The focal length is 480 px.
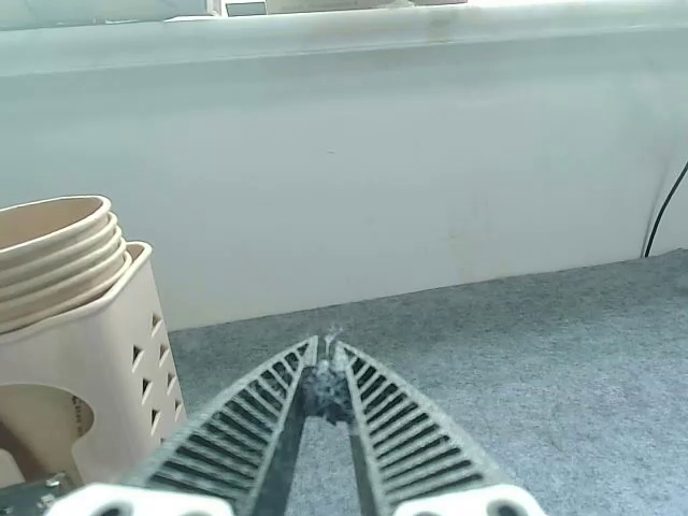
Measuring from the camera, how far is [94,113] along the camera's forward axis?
393 mm

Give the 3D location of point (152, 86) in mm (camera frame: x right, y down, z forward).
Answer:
(-166, -139, 393)

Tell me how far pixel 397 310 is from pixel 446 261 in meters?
0.078

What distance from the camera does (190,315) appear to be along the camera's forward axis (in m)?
0.475

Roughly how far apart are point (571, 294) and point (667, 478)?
233 mm

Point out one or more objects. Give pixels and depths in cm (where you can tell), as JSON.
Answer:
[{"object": "pale wall", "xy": [430, 161], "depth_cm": 46.3}, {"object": "basket", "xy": [109, 356], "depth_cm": 18.1}, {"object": "black cable", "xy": [659, 216]}]

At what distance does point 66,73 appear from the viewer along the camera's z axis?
37.6cm

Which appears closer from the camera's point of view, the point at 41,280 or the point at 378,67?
the point at 41,280

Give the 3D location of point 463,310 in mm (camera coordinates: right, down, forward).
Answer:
(104, 50, 471)

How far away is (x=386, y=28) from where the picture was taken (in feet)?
1.303

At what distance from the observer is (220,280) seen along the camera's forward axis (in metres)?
0.468

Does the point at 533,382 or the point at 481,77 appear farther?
the point at 481,77

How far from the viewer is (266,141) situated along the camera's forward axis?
0.427m

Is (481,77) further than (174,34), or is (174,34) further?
(481,77)

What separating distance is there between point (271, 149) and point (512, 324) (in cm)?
26.7

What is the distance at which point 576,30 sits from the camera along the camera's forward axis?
1.415 feet

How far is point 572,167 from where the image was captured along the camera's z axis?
1.618ft

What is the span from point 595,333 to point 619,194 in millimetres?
184
